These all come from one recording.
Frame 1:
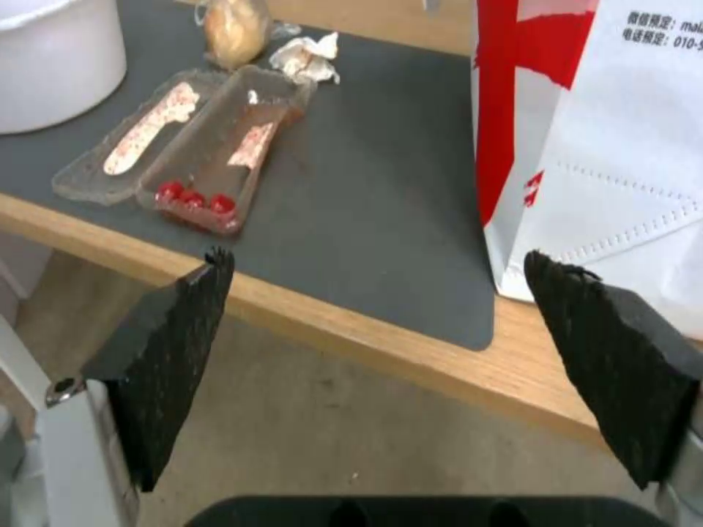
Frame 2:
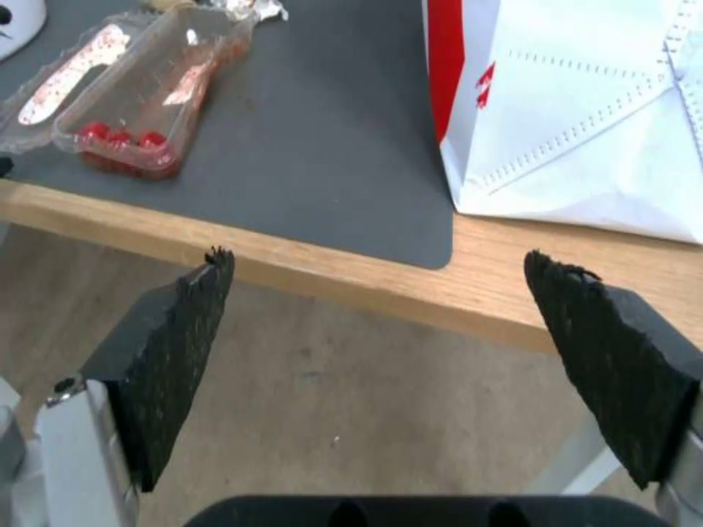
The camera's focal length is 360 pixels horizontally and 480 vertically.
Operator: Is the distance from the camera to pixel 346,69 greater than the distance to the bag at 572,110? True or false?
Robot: True
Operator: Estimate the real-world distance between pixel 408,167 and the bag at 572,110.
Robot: 5.1 inches
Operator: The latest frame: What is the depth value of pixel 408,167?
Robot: 12.4 inches
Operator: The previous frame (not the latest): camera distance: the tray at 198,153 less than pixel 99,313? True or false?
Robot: True
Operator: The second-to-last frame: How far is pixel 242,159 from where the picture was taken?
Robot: 14.3 inches
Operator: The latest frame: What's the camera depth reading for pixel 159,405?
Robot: 3.3 inches
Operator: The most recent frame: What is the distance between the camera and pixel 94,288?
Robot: 45.3 inches
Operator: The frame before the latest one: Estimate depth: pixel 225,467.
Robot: 36.9 inches
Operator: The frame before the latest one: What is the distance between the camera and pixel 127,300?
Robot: 47.9 inches
